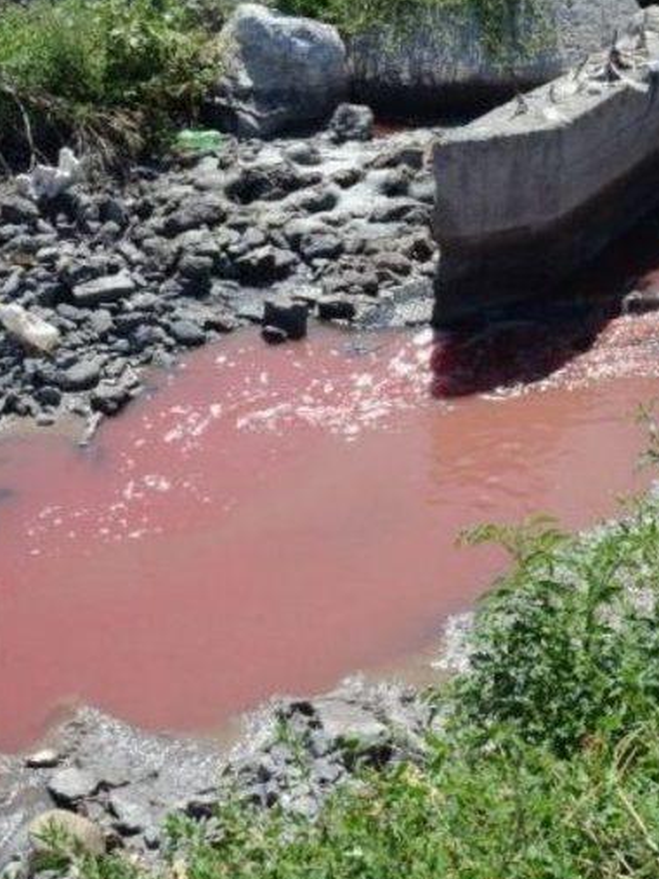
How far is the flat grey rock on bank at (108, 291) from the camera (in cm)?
878.1
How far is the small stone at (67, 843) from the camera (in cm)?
447.9
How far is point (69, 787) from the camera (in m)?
5.387
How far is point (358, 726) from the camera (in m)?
5.557
